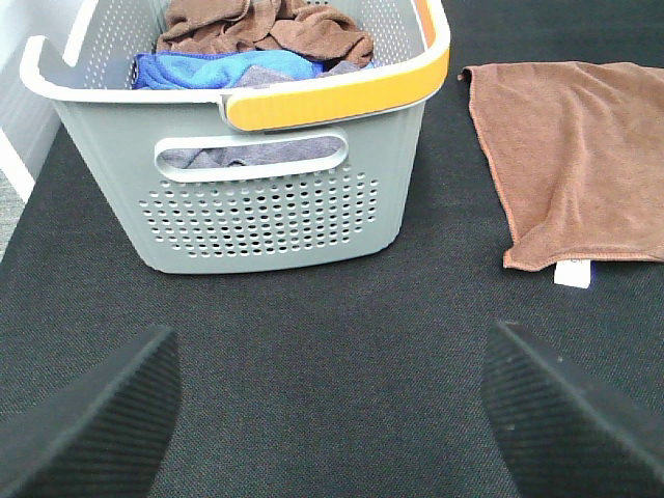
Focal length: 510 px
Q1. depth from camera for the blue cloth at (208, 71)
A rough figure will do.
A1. 19 in

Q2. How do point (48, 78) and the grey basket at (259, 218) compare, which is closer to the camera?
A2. point (48, 78)

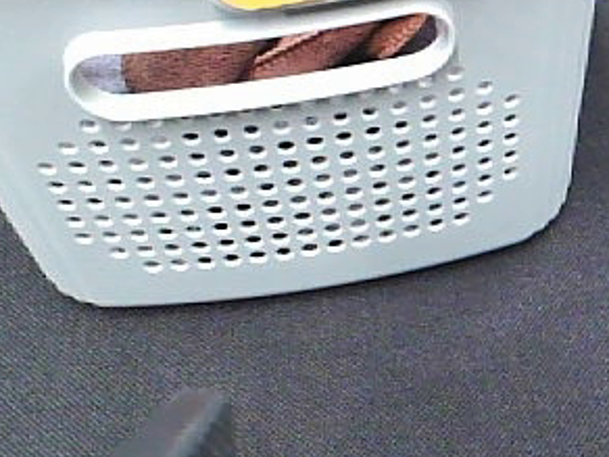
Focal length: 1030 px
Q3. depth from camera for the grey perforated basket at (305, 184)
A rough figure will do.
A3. 15 in

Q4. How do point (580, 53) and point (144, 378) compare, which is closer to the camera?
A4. point (580, 53)

